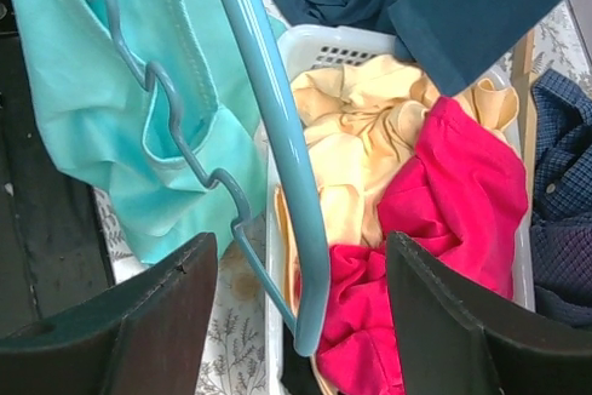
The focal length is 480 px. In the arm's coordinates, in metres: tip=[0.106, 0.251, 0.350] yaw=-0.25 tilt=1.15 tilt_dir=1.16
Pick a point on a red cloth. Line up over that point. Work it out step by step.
Red cloth: at (457, 198)
Going straight down, the gripper lands at: (301, 241)
Offset right in the image ≈ 0.194 m
Offset up in the image ≈ 0.065 m
Image right, in the arm's axes = (cos(yaw), sin(yaw)) = (cos(-0.25), sin(-0.25)) = (0.969, -0.247)
Image up, in the arm's axes = (-sin(yaw), cos(yaw)) = (0.247, 0.969)
Move = offset right * image right + offset up * image up = 0.194 * (0.969, -0.247) + 0.065 * (0.247, 0.969) = (0.204, 0.015) m
New position = tip + move = (0.106, 0.251) + (0.204, 0.015) = (0.310, 0.266) m
Distance to move = sqrt(0.204^2 + 0.015^2) = 0.205 m
Lined up already (within 0.02 m)? 0.205 >= 0.02, so no
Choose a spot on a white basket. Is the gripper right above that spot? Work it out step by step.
White basket: at (309, 46)
Going straight down, the gripper lands at: (301, 241)
Offset right in the image ≈ 0.085 m
Offset up in the image ≈ 0.213 m
Image right, in the arm's axes = (cos(yaw), sin(yaw)) = (cos(-0.25), sin(-0.25)) = (0.969, -0.247)
Image up, in the arm's axes = (-sin(yaw), cos(yaw)) = (0.247, 0.969)
Move = offset right * image right + offset up * image up = 0.085 * (0.969, -0.247) + 0.213 * (0.247, 0.969) = (0.135, 0.185) m
New position = tip + move = (0.106, 0.251) + (0.135, 0.185) = (0.241, 0.436) m
Distance to move = sqrt(0.135^2 + 0.185^2) = 0.229 m
Lined up (within 0.02 m)? 0.229 >= 0.02, so no
